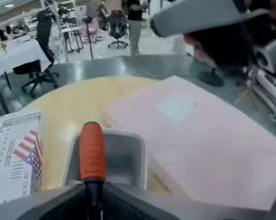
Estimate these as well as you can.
nearer of the screwdriver at (92,154) and the container at (125,157)	screwdriver
front-most of point (153,154), point (208,71)	point (153,154)
closest between point (138,89) and point (192,71)	point (138,89)
point (163,151) depth from viewpoint (cm)	21.0
camera range to point (69,65) (cm)	237.3
estimated depth of point (107,60) (cm)	260.1
distance point (208,71) to the screwdriver at (92,154) (cm)	267.2
